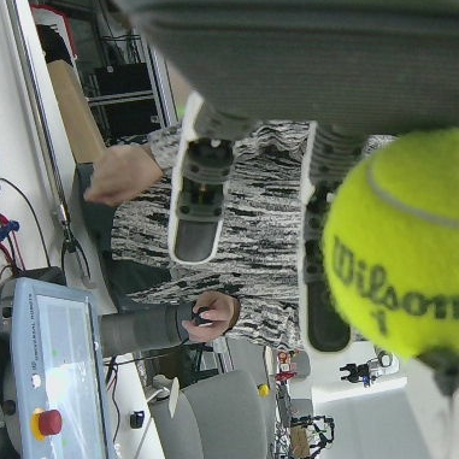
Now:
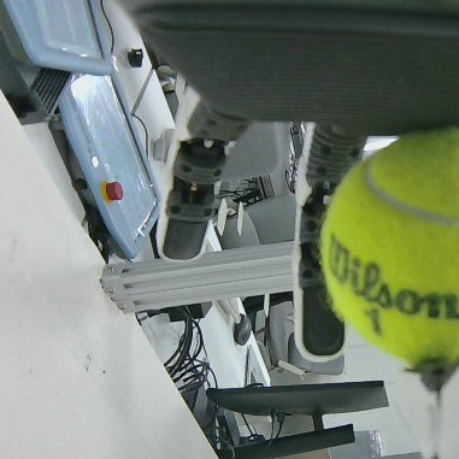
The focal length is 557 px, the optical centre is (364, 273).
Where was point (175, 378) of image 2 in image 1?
out of view
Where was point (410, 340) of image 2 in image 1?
moved
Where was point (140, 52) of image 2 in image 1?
[141, 414]
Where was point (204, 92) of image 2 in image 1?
on the gripper
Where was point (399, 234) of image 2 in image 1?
moved
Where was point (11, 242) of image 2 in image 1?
out of view
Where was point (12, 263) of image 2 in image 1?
out of view
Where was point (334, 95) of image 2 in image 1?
on the gripper
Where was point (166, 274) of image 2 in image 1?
out of view
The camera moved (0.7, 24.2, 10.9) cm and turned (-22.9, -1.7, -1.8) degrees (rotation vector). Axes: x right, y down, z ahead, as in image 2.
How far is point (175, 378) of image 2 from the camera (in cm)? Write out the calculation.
In image 1: out of view, so can't triangulate
Depth by eye ≈ 98.0 cm
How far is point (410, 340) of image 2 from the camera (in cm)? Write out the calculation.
In image 1: it moved, so can't triangulate
Depth by eye ≈ 11.8 cm
